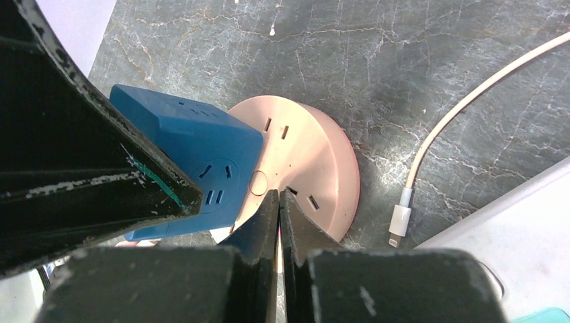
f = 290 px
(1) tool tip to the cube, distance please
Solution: 1.9 in
